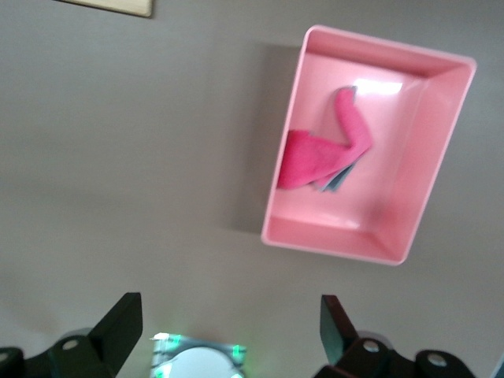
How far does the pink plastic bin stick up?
Approx. 94 mm.
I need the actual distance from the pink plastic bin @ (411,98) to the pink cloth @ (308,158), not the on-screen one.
Approx. 206 mm.
